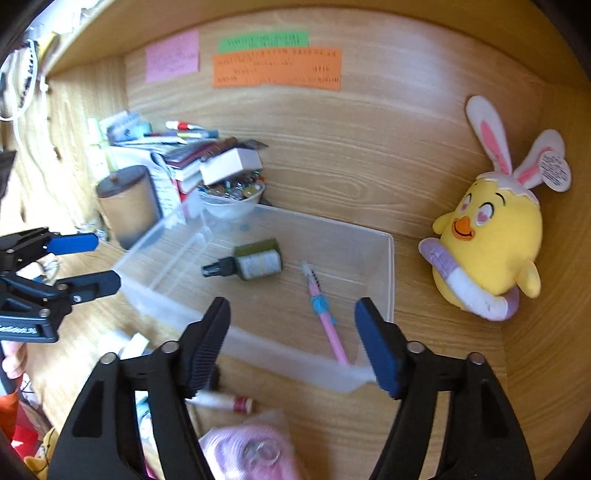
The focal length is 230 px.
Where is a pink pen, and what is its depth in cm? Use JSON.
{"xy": [318, 302], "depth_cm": 23.9}
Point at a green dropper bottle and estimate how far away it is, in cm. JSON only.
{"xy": [255, 260], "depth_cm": 25.4}
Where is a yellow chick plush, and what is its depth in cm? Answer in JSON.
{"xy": [485, 252], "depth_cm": 17.4}
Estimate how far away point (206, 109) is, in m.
0.329
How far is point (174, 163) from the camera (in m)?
0.285
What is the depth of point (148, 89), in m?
0.321
